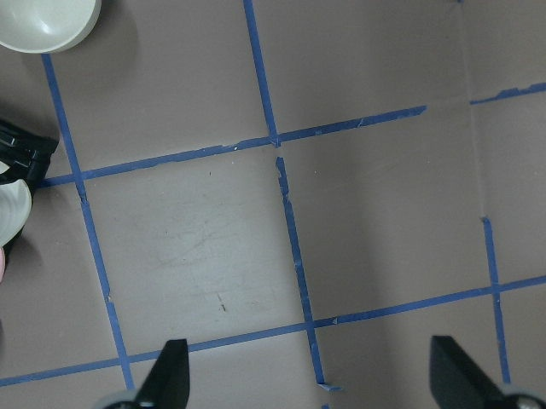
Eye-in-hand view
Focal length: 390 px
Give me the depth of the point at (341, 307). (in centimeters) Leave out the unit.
50.0
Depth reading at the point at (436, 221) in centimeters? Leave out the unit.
48.9
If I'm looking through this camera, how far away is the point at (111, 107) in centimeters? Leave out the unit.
46.1
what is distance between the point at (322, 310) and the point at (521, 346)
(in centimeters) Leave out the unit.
26.9
